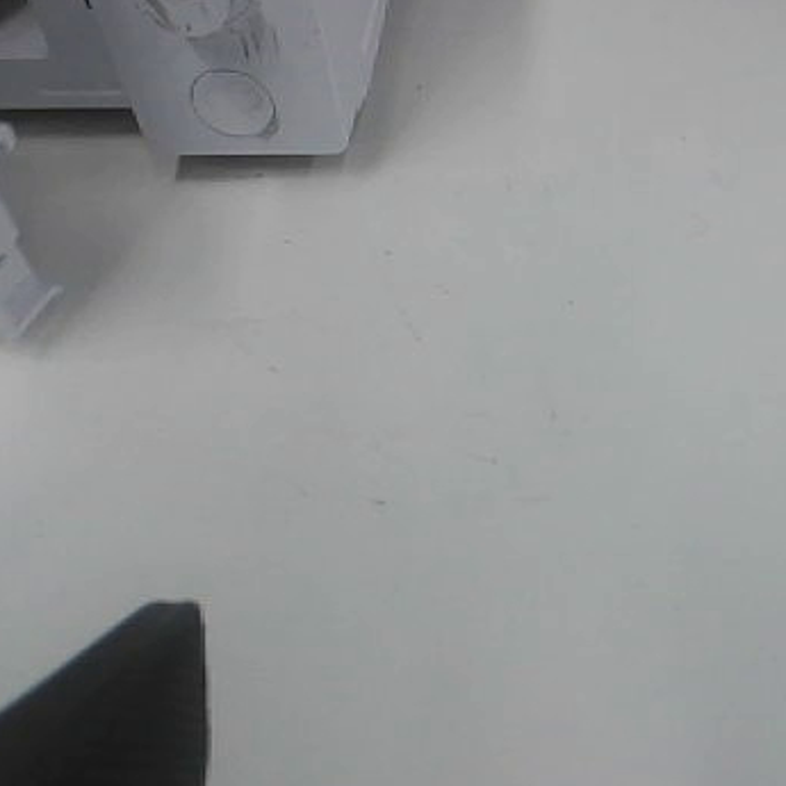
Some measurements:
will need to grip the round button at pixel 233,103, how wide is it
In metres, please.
I'd say 0.036 m.
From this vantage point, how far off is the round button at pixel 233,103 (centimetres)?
About 50.1 cm.
